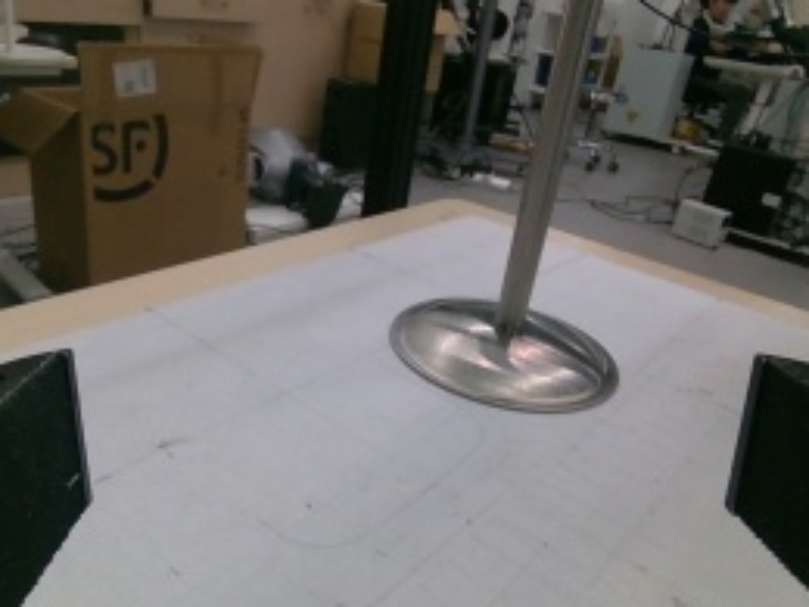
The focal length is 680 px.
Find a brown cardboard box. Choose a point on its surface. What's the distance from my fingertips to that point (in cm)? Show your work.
Where the fingertips would meet: pixel (396, 387), depth ≈ 11.4 cm
Brown cardboard box: pixel (132, 138), depth ≈ 163.8 cm
Ahead = object depth − fingertip depth = 163.8 − 11.4 = 152.4 cm
Right of the fingertips ≈ -51.3 cm
Down from the fingertips ≈ -50.4 cm
Distance = √(ahead² + right² + down²) = √(152.4² + (-51.3)² + (-50.4)²) = 168.5 cm
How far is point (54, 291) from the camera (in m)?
1.876
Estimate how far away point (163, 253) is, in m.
1.852
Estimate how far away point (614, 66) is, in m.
4.781
